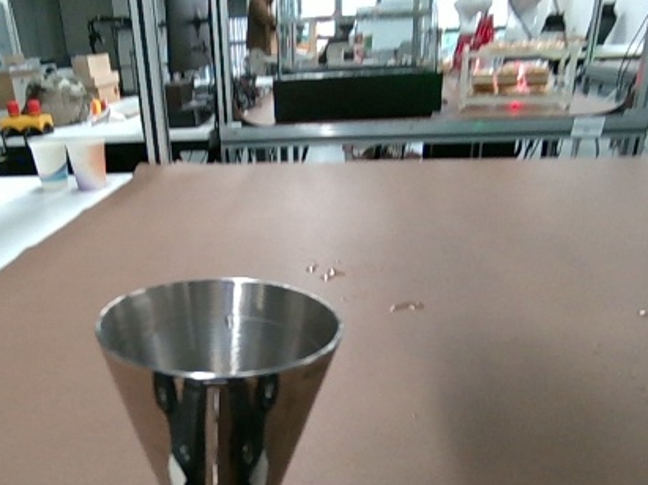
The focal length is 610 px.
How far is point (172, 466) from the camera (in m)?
0.113
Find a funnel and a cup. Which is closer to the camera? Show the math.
Funnel: pixel (221, 419), depth: about 10.3 cm
Cup: pixel (89, 150), depth: about 111.6 cm
Depths: 10.3 < 111.6
Closer: funnel
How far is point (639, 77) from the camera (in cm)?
163.2
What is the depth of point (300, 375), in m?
0.104
